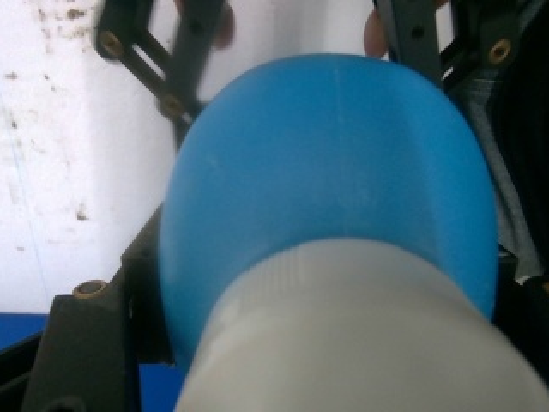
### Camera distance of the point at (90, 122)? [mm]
251

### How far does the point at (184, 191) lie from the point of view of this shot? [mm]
84

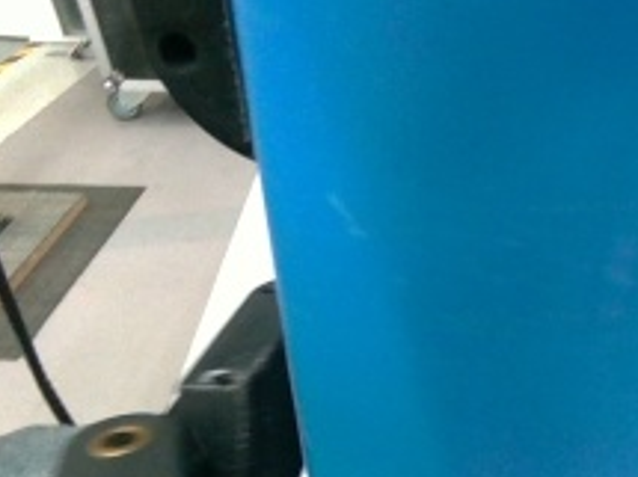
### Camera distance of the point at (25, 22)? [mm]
2477

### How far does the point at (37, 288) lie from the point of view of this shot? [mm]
1337

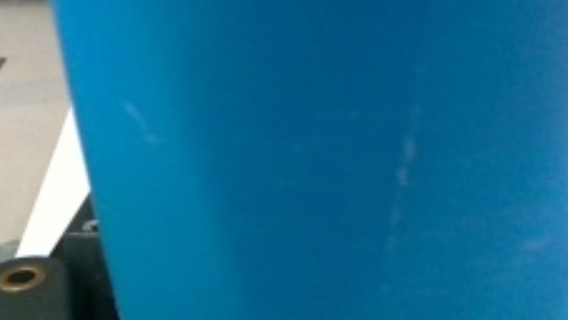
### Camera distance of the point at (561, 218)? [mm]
51

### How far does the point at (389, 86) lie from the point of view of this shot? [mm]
40

